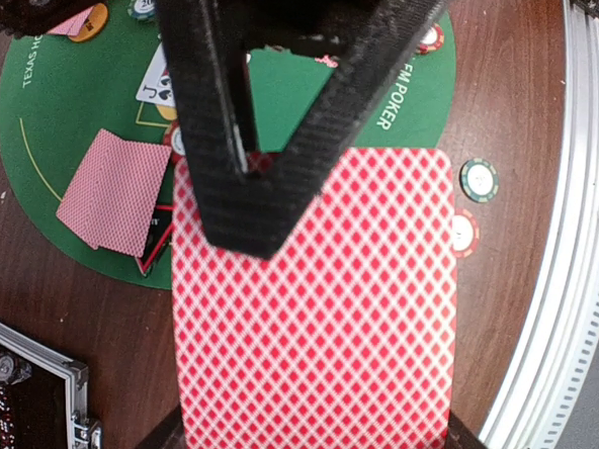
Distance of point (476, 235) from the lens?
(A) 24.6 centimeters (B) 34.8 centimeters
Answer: A
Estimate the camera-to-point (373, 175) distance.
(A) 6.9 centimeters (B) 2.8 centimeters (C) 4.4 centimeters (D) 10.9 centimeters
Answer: A
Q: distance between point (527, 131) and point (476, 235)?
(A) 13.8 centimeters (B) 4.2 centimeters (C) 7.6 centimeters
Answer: A
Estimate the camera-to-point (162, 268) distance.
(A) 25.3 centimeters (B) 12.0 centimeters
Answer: A
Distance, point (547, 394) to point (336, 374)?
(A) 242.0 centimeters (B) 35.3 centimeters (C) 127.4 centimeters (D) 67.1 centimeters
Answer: B
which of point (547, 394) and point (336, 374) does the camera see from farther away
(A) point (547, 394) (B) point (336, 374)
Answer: A
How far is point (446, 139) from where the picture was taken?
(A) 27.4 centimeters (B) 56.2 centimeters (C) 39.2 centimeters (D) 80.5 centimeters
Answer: A
